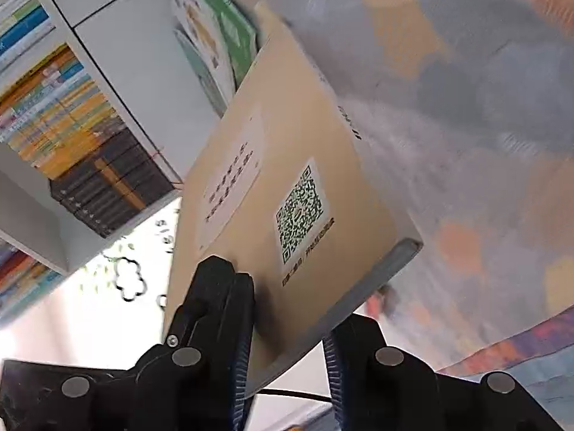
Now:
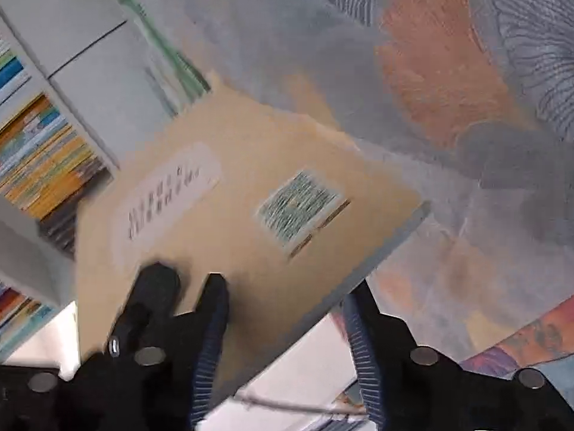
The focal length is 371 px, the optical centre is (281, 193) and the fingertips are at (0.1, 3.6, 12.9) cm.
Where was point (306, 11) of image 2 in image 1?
out of view
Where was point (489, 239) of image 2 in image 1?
out of view
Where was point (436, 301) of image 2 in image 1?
[514, 250]
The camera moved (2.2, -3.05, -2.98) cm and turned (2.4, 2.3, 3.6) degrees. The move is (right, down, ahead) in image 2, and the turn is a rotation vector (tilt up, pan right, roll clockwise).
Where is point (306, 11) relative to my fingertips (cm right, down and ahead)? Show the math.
Same point in image 1: out of view, so can't triangulate
Estimated depth ≈ 11.3 cm
Right of the camera ≈ 0.8 cm
Down from the camera ≈ -6.1 cm
From the fingertips = (right, down, depth) − fingertips = (0.8, -6.1, 11.3) − (0.1, 3.6, 12.9) = (0.7, -9.7, -1.6) cm
If I closed now, would that point be between the fingertips? no
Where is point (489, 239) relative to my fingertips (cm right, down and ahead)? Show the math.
Same point in image 1: out of view, so can't triangulate
Estimated depth ≈ 11.1 cm
Right of the camera ≈ 7.1 cm
Down from the camera ≈ 1.6 cm
From the fingertips = (right, down, depth) − fingertips = (7.1, 1.6, 11.1) − (0.1, 3.6, 12.9) = (7.0, -2.0, -1.8) cm
If I closed now, would that point be between the fingertips? no
